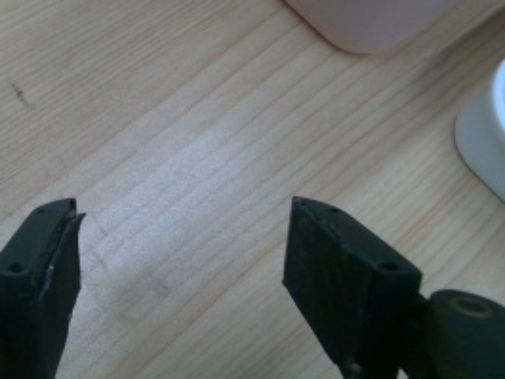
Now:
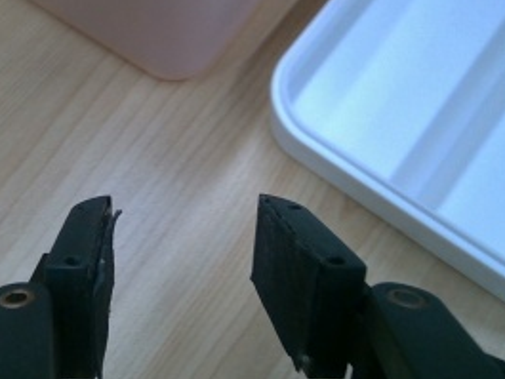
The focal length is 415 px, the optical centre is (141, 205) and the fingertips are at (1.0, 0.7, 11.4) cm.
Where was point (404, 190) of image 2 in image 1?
out of view
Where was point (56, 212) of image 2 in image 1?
[190, 163]
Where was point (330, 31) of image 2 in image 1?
out of view
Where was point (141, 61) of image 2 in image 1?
[323, 26]
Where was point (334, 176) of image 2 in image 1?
out of view
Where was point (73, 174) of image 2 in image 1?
[218, 127]
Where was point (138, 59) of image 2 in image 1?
[319, 23]
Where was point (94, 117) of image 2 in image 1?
[254, 71]
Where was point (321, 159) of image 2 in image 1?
out of view
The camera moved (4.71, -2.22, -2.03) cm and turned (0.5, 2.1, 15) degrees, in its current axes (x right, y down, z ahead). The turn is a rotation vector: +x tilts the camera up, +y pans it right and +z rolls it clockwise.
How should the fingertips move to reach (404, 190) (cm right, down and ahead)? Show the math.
In image 1: out of view, so can't triangulate
Depth by eye ≈ 17.5 cm
Right of the camera = (x - centre x) * depth / focal length = (404 - 141) * 17.5 / 415 = 11.1 cm
Down from the camera = (y - centre y) * depth / focal length = (190 - 205) * 17.5 / 415 = -0.6 cm
From the fingertips = (right, down, depth) - fingertips = (11.1, -0.6, 17.5) - (1.0, 0.7, 11.4) = (10.1, -1.3, 6.1) cm
Would closing now pinch that exact spot? no
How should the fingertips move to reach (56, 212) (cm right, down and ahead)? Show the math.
In image 1: (190, 163)
Lens distortion: small
Corrected for the turn = (190, 163) rotated by (-0.5, -2.1, -15) degrees = (163, 158)
Parallax in x = 163 - 56 = 107 px
Pixels from centre = 163 - 141 = 22 px
Depth = (focal length * move right - pixels from centre * move ahead) / parallax = (415 * 4.71 - 22 * (-2.03)) / 107 = (1954.65 - (-44.66)) / 107 = 1999.31 / 107 = 18.7 cm
Right of the camera = (x - centre x) * depth / focal length = (56 - 141) * 18.7 / 415 = -3.8 cm
Down from the camera = (y - centre y) * depth / focal length = (212 - 205) * 18.7 / 415 = 0.3 cm
From the fingertips = (right, down, depth) - fingertips = (-3.8, 0.3, 18.7) - (1.0, 0.7, 11.4) = (-4.8, -0.4, 7.3) cm
Would closing now pinch that exact spot? no
